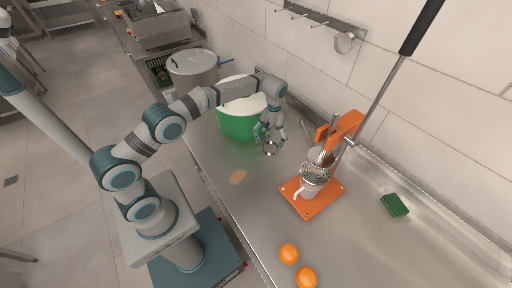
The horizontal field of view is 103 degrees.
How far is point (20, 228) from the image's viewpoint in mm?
1735

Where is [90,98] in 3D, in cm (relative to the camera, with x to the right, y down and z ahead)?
(-233.1, -64.1, 288.8)

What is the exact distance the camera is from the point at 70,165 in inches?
84.57

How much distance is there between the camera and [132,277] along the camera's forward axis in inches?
58.81

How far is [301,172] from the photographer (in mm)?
797

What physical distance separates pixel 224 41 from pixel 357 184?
1.540m

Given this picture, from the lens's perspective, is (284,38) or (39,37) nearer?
(284,38)

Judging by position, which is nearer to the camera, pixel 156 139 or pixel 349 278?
pixel 156 139

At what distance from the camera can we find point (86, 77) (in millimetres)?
3243

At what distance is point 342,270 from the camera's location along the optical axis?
747mm

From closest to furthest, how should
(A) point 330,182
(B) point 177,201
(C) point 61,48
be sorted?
(B) point 177,201, (A) point 330,182, (C) point 61,48

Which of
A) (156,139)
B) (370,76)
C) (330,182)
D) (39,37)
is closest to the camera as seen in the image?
(156,139)

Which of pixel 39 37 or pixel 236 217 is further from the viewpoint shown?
pixel 39 37

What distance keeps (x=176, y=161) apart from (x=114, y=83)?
197.0 centimetres

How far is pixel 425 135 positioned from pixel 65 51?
5.470m

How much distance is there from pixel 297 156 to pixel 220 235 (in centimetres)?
78.0

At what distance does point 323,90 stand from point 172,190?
2.946 ft

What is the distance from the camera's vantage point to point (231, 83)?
0.724 meters

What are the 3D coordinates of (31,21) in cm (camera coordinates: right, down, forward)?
(-428.7, -233.9, 391.5)

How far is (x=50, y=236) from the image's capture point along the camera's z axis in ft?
5.542

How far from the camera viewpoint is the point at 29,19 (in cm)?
388.5

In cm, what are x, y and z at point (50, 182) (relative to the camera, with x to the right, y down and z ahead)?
(-202.4, 37.9, 202.0)

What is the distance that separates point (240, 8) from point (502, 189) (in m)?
1.540
